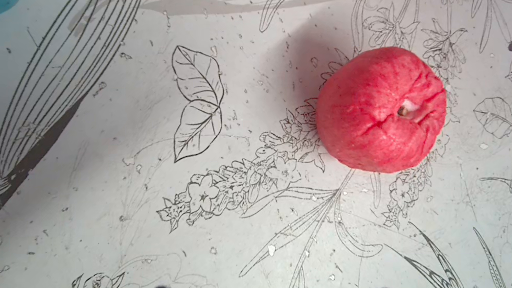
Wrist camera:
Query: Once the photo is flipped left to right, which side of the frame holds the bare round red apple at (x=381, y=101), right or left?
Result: Left
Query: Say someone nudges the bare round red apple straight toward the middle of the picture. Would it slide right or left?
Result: Left
